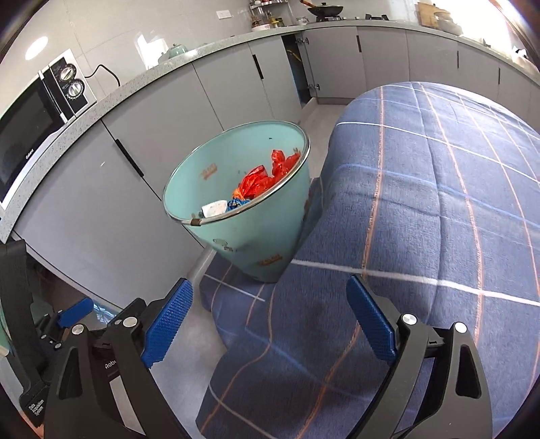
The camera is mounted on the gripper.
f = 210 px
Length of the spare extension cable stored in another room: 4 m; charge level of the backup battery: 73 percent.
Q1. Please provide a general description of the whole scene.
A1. The photo shows a kitchen with grey cabinets and a speckled countertop, seen from above a table covered with a dark blue cloth bearing white and brown lines. A green, round container with red and white items inside is located beside the table. Black gripper parts with blue tips are visible along the lower edge of the view.

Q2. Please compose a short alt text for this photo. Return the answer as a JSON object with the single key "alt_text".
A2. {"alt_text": "A gripper's view of a kitchen with grey cabinets, a table under a dark blue lined cloth, and a green container holding red and white items."}

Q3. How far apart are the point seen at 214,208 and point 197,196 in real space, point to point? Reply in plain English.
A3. Best guess: 49 mm.

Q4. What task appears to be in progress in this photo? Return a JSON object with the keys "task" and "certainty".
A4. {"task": "Possibly placing items into the green container or taking them out of it; no item is visibly held by the gripper.", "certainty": "low"}

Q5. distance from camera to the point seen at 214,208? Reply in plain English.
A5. 327 mm.

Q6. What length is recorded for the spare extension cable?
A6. The recorded length of the spare extension cable is 4 m.

